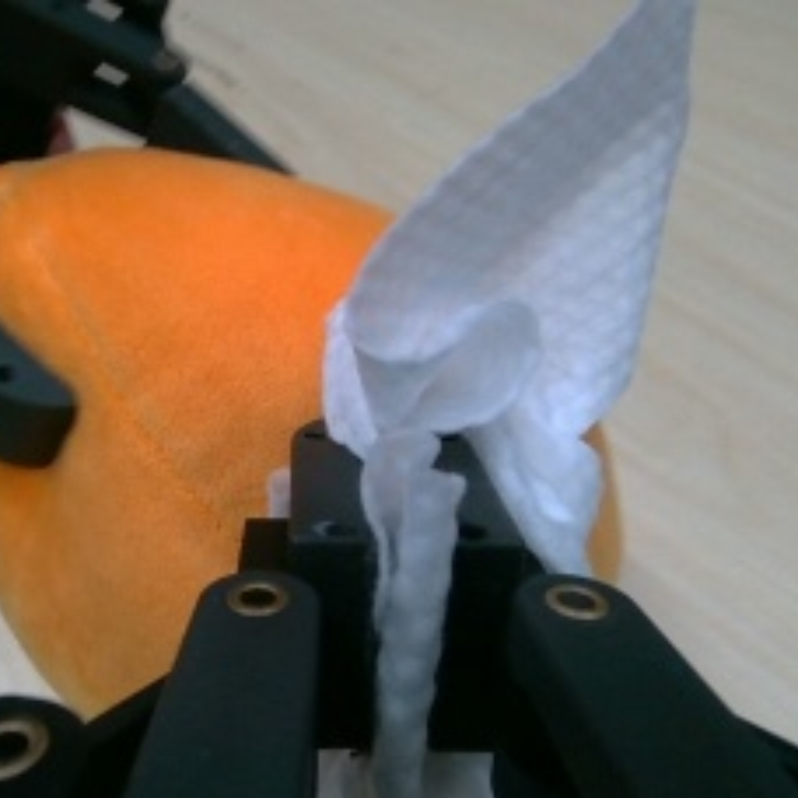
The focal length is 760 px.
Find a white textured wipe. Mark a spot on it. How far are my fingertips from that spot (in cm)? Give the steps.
Where the fingertips would meet: at (356, 478), depth ≈ 11.2 cm
White textured wipe: at (484, 323), depth ≈ 9.7 cm
Forward = object depth − fingertip depth = 9.7 − 11.2 = -1.5 cm
Right of the fingertips ≈ 1.5 cm
Down from the fingertips ≈ -2.1 cm
Distance = √(forward² + right² + down²) = √((-1.5)² + 1.5² + (-2.1)²) = 3.0 cm
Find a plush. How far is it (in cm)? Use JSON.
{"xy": [159, 264], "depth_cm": 12.2}
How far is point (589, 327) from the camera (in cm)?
9.8
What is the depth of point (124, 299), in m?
0.118
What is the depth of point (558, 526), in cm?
9.4
